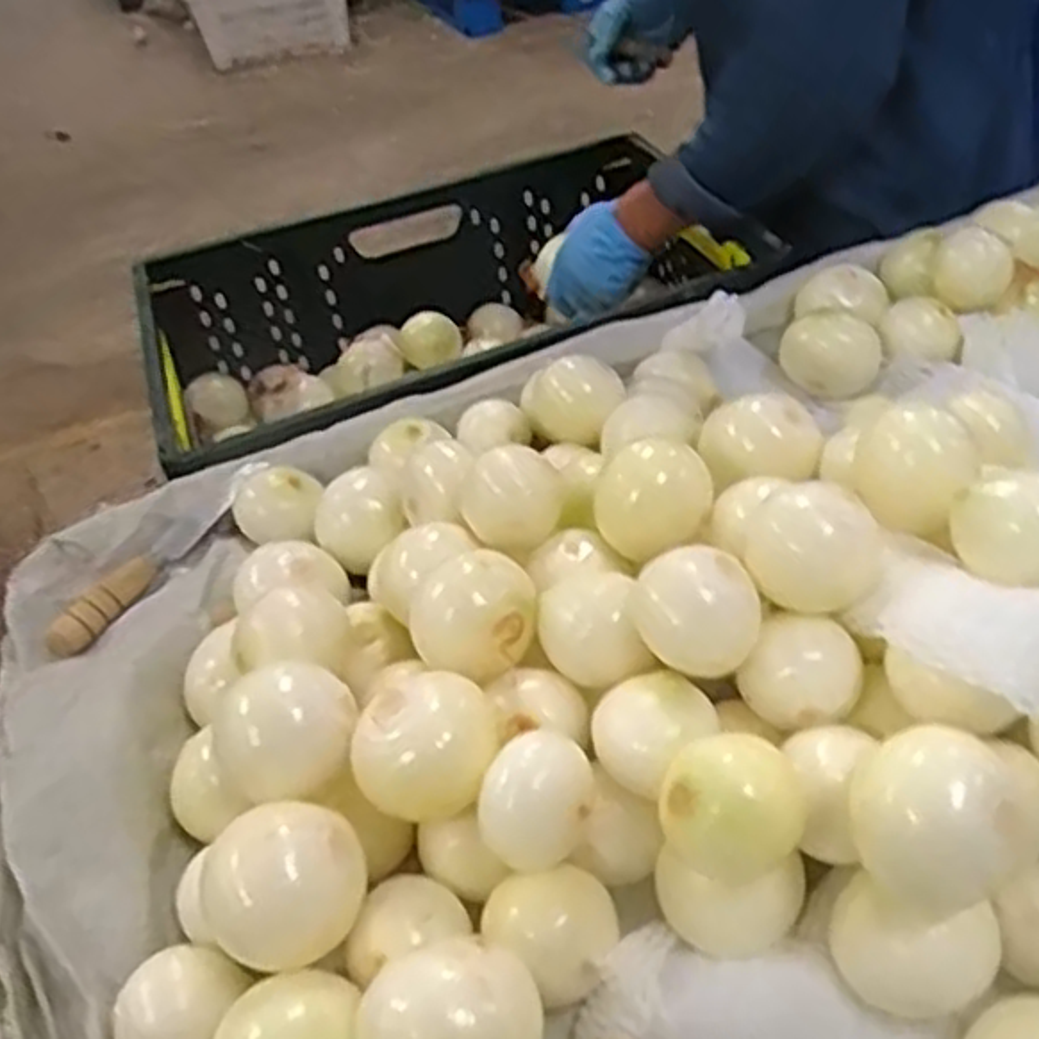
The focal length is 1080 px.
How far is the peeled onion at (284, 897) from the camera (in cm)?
55.1
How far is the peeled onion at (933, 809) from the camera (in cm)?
51.0
